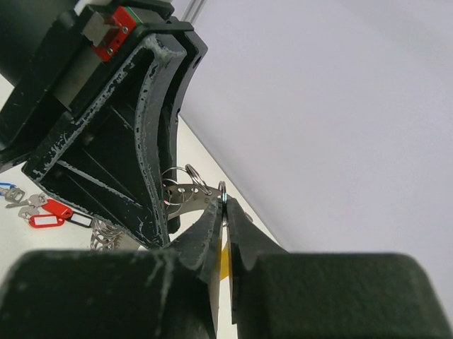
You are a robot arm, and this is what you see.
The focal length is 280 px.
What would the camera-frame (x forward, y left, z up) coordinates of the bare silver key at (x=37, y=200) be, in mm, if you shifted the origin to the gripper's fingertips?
(285, 302, -29)

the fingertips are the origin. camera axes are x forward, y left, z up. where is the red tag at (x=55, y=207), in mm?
(292, 277, -42)

